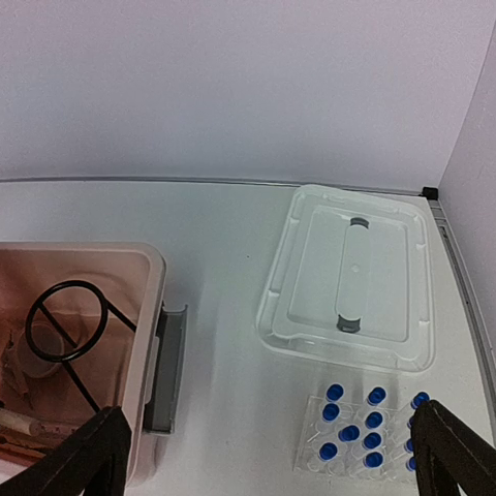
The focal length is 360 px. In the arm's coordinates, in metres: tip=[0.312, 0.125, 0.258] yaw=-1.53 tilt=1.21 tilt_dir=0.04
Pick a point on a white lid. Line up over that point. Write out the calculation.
White lid: at (355, 273)
Going straight down, the gripper lands at: (264, 491)
Gap right in the image ~ 0.123 m
Gap up in the image ~ 0.268 m
Image right, in the arm's axes = (cos(yaw), sin(yaw)) = (cos(-1.53), sin(-1.53)) = (0.041, -0.999)
Image up, in the arm's axes = (-sin(yaw), cos(yaw)) = (0.999, 0.041)
Move = gap right * image right + gap up * image up = 0.123 * (0.041, -0.999) + 0.268 * (0.999, 0.041) = (0.273, -0.112) m
New position = tip + move = (0.312, 0.125) + (0.273, -0.112) = (0.585, 0.013) m
Distance to move = sqrt(0.273**2 + (-0.112)**2) = 0.295 m
Lined up before the move (within 0.02 m)? 0.295 >= 0.02, so no
